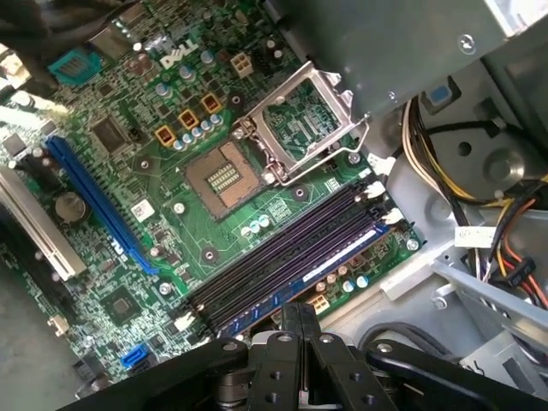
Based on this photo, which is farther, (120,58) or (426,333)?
(426,333)

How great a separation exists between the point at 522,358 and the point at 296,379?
18.0 centimetres

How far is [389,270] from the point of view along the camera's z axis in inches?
9.19

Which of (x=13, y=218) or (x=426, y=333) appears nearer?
(x=13, y=218)

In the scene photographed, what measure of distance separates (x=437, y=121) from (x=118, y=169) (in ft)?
0.73

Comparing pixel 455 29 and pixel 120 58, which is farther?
pixel 120 58

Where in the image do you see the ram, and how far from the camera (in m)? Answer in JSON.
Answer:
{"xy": [320, 261], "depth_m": 0.223}

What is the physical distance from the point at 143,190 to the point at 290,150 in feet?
0.34

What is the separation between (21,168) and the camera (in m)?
0.22

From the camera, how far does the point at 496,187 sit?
0.789 feet

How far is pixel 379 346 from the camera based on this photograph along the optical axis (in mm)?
110

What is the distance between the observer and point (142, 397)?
0.264 feet

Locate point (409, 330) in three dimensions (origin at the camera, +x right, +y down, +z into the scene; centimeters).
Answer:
(9.7, 8.7, 24.1)

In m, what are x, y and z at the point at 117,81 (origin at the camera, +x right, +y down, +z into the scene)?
(-0.104, -0.084, 0.222)

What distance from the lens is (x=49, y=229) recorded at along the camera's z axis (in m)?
0.22

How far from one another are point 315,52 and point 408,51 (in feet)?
0.33

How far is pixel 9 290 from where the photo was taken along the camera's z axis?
0.22 metres

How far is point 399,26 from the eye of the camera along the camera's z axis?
121mm
